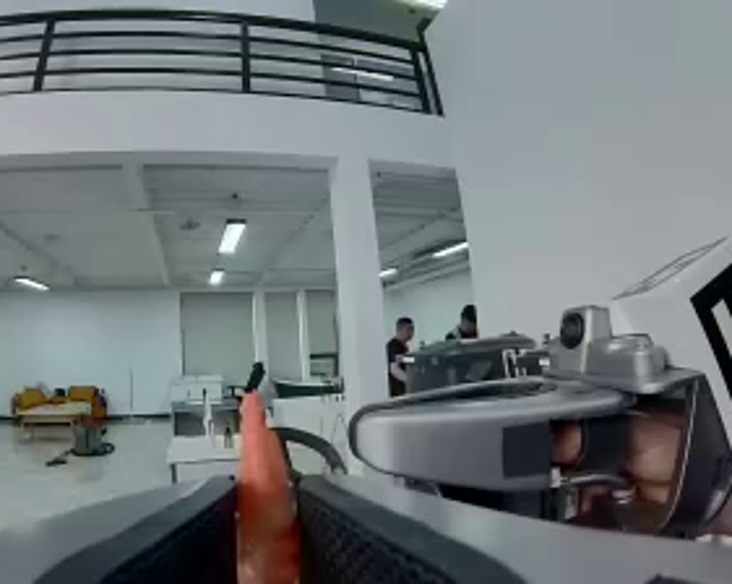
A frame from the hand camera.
Q: Tell me the distance from the viewpoint to point <464, 74>.
A: Around 8.9 feet
Q: Determine whether point <418, 293> or point <537, 241> is closer to the camera.
A: Point <537, 241>
Q: What's the extra depth of point <475, 105> beyond point <45, 139>?
A: Around 3.1 feet
Q: Check whether the distance from the camera to point <475, 95> is below 6 feet.
A: No
Q: Tell me how far it is between point <45, 139> and point <537, 241>.
A: Around 9.8 feet
Q: Find the depth of point <569, 66>.
A: Around 6.7 feet
